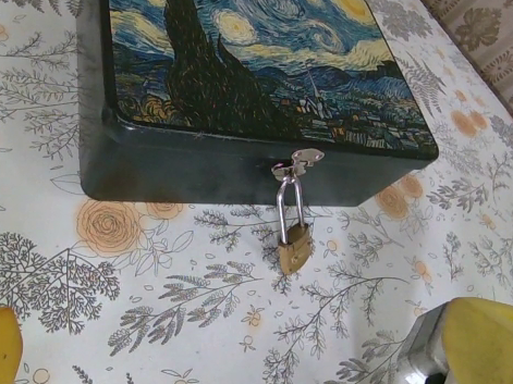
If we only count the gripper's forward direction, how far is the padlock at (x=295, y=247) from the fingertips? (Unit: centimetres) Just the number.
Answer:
16.9
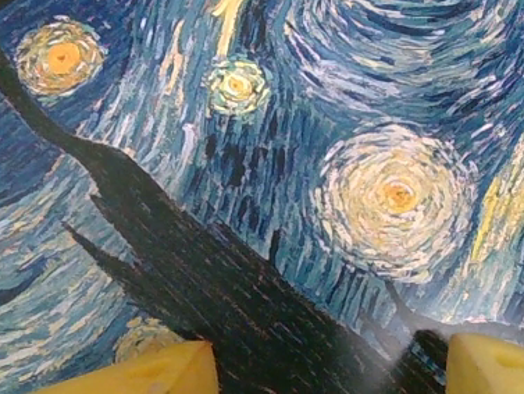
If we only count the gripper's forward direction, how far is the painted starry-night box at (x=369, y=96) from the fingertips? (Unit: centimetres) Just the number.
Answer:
3.7
